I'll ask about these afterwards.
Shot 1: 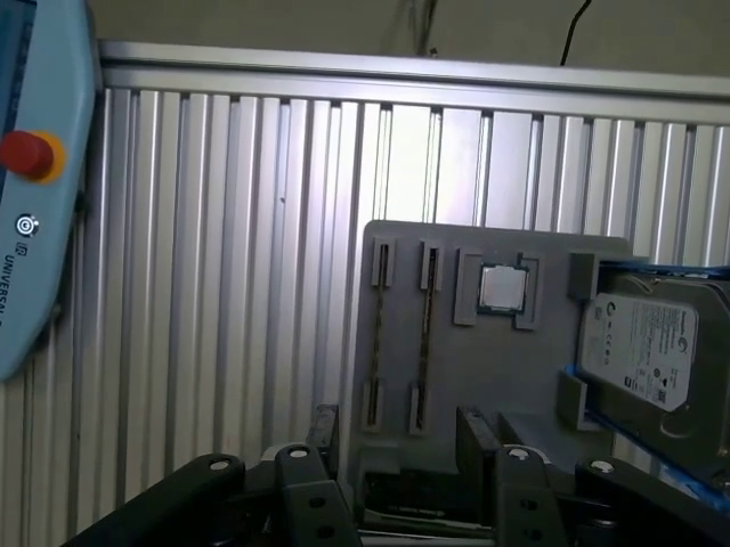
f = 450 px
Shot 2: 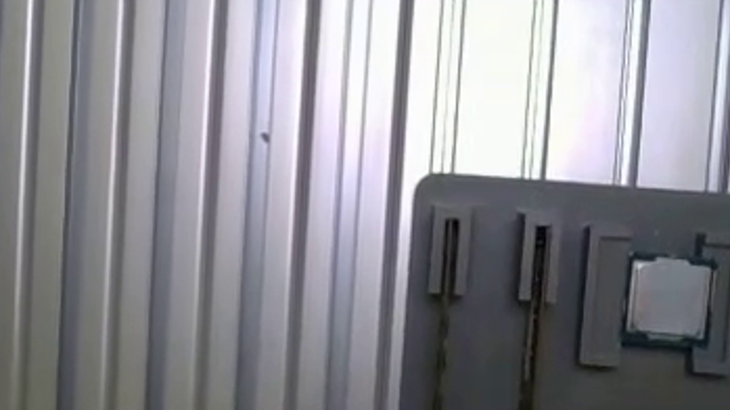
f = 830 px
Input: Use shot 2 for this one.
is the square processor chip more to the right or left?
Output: right
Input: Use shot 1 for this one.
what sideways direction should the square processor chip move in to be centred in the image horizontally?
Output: left
